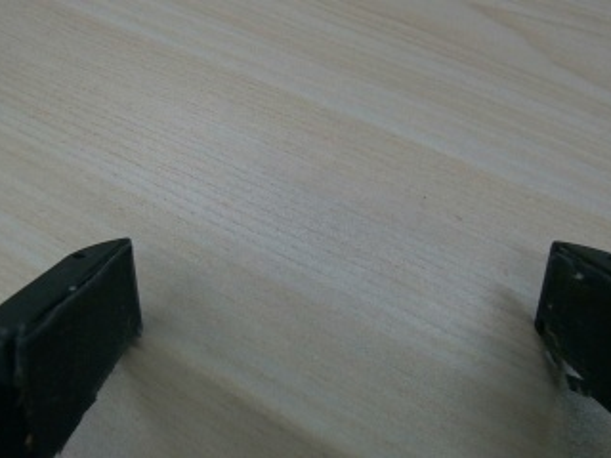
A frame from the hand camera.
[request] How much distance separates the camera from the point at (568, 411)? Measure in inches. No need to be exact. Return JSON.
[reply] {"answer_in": 4}
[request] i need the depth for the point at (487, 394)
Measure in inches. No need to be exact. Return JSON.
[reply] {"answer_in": 4}
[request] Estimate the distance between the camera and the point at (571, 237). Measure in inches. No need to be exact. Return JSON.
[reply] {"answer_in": 4}
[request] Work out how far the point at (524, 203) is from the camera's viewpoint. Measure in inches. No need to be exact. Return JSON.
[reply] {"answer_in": 4}
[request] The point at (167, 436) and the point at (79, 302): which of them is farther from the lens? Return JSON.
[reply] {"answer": "point at (167, 436)"}
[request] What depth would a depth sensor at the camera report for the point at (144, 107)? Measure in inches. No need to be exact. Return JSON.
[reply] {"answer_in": 5}
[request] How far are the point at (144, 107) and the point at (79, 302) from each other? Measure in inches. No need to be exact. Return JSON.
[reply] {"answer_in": 3}
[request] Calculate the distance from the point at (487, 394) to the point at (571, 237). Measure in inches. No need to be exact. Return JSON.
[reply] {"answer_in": 2}
